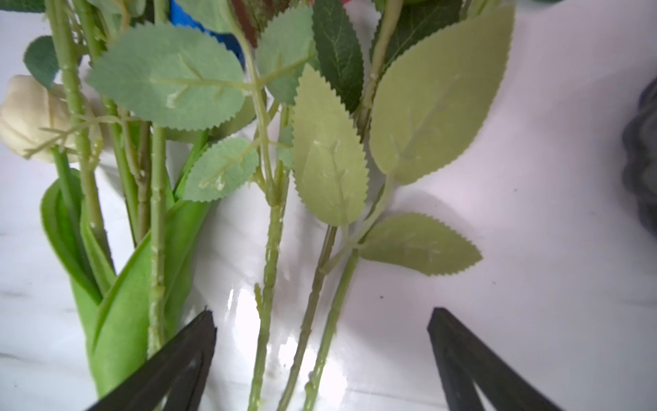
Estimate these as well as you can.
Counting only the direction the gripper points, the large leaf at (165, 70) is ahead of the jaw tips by 0.7 inches.
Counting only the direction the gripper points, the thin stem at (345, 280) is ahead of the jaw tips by 0.7 inches.
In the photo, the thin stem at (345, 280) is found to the right of the gripper.
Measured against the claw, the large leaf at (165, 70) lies left.
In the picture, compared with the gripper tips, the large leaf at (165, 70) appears higher.
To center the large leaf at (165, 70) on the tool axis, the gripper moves 2.0 inches to the left and 3.5 inches up.
